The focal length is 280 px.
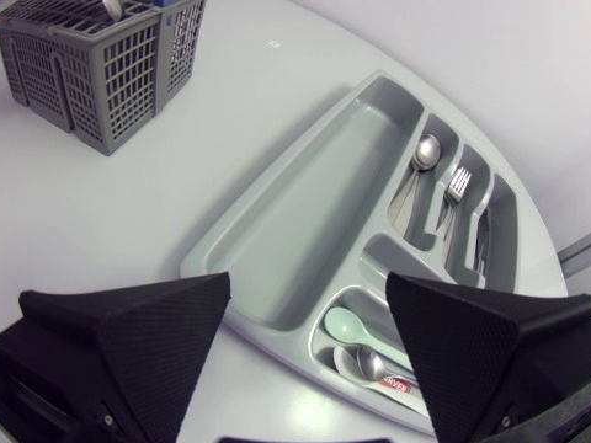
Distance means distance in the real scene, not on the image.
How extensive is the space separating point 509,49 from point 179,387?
2.348 feet

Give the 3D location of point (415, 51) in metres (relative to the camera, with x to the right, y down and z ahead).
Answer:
(0.262, -0.376, 0.494)

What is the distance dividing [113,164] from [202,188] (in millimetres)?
108

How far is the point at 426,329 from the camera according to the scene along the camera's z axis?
0.230 ft

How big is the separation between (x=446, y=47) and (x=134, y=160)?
62.0 centimetres

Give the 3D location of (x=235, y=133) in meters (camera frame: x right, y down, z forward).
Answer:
(-0.070, -0.101, 0.309)

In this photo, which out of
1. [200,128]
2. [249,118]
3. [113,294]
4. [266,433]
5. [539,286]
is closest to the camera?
[113,294]

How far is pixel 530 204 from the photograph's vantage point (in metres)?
0.481

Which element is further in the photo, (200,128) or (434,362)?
(200,128)

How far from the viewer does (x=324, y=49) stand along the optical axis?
44.0 cm

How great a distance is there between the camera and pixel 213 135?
300mm

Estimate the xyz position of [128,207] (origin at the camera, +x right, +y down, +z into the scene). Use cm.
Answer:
(-16.5, -1.2, 24.2)

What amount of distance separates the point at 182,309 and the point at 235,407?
184mm

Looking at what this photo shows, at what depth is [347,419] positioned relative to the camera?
0.209 metres

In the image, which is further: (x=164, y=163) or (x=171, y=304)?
(x=164, y=163)

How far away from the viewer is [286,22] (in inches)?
17.97

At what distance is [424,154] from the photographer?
34.0cm

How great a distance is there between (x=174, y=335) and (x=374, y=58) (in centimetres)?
58.3

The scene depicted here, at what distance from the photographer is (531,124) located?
0.456 m

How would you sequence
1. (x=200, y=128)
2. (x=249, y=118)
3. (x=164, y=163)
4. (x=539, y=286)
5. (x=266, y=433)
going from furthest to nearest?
(x=539, y=286) → (x=249, y=118) → (x=200, y=128) → (x=164, y=163) → (x=266, y=433)

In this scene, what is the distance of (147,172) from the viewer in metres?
0.261

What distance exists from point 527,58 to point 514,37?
56 mm

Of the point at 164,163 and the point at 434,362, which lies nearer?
the point at 434,362
